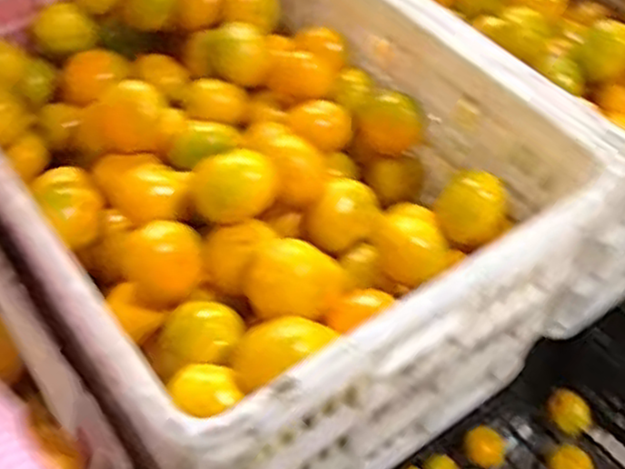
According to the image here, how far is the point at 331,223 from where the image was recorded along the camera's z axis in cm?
64.8

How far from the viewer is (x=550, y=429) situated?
1.217 meters

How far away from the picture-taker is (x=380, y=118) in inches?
29.46

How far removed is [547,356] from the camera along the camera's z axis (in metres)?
1.298

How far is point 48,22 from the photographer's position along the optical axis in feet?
2.653

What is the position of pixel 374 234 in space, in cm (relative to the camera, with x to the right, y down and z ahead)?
(5.6, -0.1, 65.8)

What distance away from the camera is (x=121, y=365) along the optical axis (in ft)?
1.507

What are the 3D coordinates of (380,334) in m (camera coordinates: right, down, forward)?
(0.044, 0.066, 0.482)

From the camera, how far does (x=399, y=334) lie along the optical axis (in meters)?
0.497

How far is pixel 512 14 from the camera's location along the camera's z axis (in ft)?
2.858

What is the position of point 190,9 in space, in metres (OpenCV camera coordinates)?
(-0.138, -0.254, 0.811)

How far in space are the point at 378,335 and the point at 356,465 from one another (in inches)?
9.80

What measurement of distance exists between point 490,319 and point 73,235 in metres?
0.374

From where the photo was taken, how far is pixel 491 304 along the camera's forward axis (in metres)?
0.626
